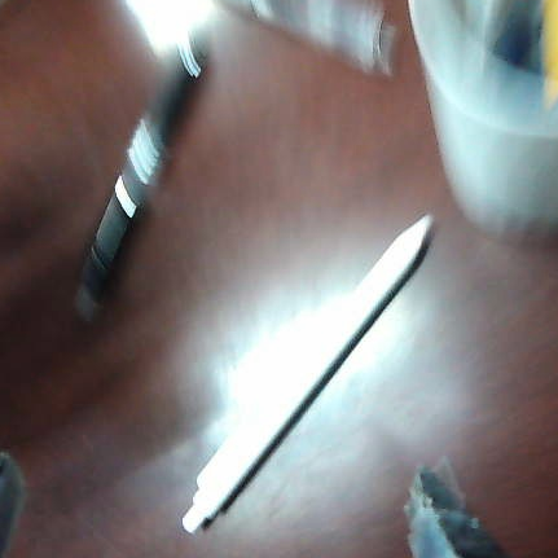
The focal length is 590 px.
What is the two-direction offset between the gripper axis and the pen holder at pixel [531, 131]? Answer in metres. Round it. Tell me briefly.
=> It's 0.07 metres right and 0.03 metres up.
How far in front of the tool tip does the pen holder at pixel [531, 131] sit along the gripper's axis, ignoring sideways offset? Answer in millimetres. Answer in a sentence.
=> Measured along the approach axis, the fingertips are short of the pen holder at pixel [531, 131] by 79 millimetres.
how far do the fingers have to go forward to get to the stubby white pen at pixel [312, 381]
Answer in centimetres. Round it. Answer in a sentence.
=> Along the tool axis, the stubby white pen at pixel [312, 381] sits beyond the tool tip by 10 centimetres.
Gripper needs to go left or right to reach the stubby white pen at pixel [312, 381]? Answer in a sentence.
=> The side of the gripper that the stubby white pen at pixel [312, 381] is on is the right.
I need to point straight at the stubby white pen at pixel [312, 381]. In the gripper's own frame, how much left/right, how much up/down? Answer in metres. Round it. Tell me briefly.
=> It's 0.02 metres right and 0.08 metres down.
